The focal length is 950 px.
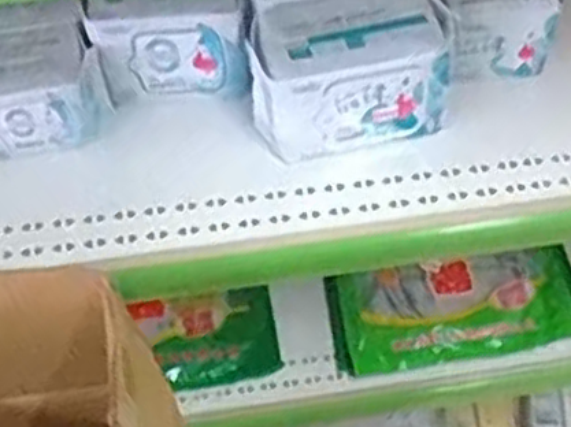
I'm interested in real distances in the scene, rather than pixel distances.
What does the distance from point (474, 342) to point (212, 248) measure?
1.258 ft

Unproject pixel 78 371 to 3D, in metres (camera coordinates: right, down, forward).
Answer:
(-0.181, 0.138, 0.828)

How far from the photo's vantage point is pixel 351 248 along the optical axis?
2.542 ft

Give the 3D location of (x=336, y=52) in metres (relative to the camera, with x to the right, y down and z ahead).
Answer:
(0.040, -0.126, 0.748)

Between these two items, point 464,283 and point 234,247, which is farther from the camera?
point 464,283

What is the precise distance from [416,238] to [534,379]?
0.339 m

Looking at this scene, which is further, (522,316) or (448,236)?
(522,316)

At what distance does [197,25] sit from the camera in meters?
0.779

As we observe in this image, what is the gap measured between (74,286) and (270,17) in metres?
0.264

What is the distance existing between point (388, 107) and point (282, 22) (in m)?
0.109

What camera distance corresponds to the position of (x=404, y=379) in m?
1.006

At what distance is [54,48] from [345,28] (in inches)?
9.34

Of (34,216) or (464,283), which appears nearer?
(34,216)

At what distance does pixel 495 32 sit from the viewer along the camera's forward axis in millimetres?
808

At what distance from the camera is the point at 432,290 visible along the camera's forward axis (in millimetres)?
1065

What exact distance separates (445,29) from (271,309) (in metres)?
0.420

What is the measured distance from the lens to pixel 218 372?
1.025 m

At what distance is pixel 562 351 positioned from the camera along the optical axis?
39.65 inches

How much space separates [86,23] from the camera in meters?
0.791

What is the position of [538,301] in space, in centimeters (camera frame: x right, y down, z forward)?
(28.1, 9.8, 103.4)

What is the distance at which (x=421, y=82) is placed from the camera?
761 mm
